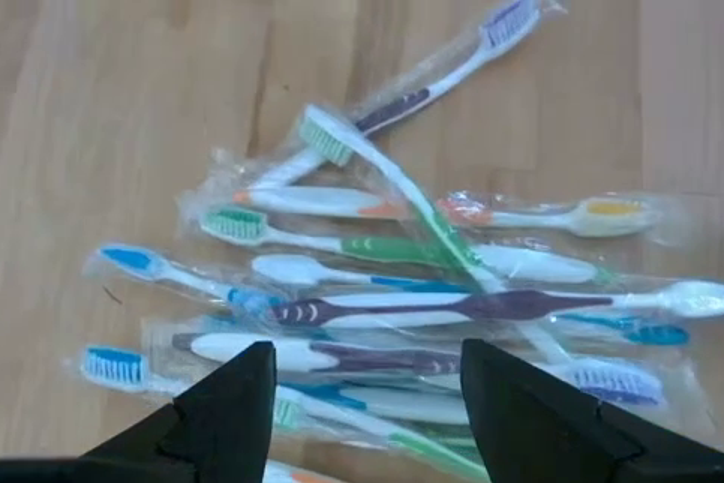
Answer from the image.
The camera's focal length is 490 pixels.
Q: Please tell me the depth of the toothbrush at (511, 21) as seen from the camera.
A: 23 cm
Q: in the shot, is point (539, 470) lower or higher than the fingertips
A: lower
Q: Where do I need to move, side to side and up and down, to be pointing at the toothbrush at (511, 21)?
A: 8 cm to the right, 9 cm up
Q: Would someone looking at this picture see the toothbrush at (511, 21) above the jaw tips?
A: yes
